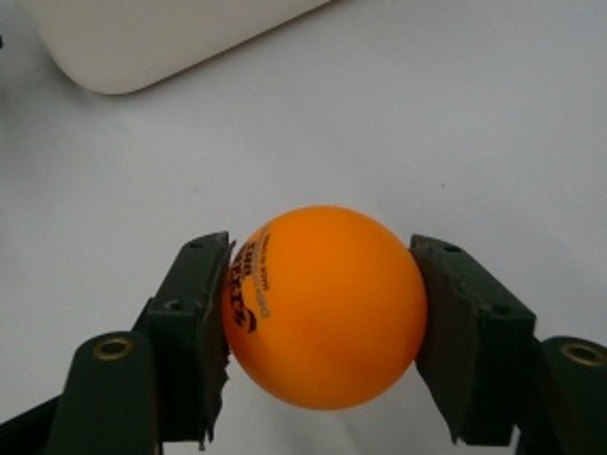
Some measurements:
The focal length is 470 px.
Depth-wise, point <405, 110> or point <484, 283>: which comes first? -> point <484, 283>
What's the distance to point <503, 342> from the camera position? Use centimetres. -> 7.1
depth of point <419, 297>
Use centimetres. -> 8.4
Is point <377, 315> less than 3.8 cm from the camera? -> Nope.
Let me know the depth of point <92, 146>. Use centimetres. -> 22.4
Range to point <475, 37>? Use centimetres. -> 24.6
